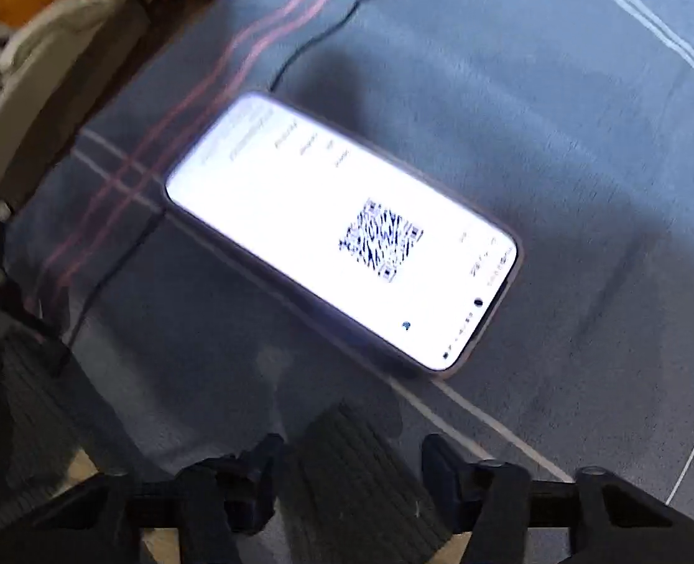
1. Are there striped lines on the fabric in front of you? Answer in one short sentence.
Yes, the fabric has striped lines on it.
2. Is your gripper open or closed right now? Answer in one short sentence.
The gripper is open.
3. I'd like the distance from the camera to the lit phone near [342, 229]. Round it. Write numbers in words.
twenty centimetres
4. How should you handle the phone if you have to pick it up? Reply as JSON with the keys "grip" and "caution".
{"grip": "Hold it gently by its side edges", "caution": "Avoid squeezing hard or pressing on the screen"}
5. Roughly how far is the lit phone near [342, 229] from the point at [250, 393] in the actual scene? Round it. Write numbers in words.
eight centimetres
